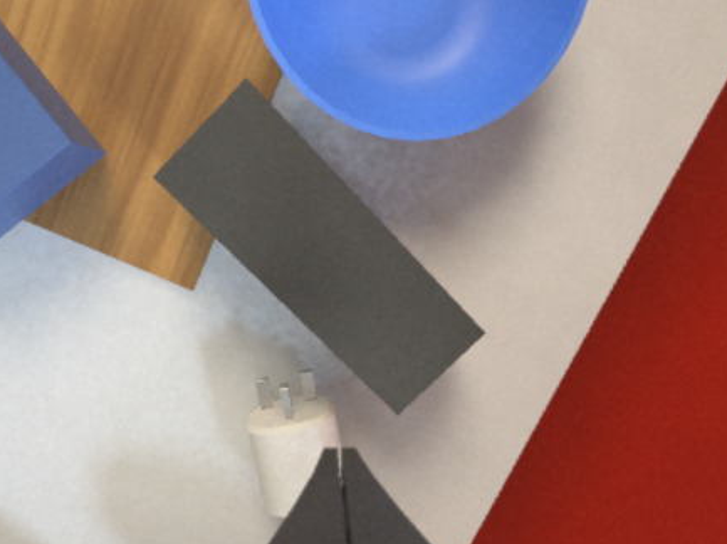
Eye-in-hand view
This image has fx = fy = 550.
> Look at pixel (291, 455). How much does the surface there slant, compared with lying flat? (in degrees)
1°
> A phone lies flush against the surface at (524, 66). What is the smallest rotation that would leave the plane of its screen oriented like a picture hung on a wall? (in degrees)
27°
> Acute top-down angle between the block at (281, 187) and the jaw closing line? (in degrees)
46°
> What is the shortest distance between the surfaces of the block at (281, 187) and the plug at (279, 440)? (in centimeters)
1.9 centimeters
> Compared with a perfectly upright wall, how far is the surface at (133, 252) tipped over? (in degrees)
89°
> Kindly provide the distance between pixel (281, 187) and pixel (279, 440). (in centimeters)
11.2 centimeters
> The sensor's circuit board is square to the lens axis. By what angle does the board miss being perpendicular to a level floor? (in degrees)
79°
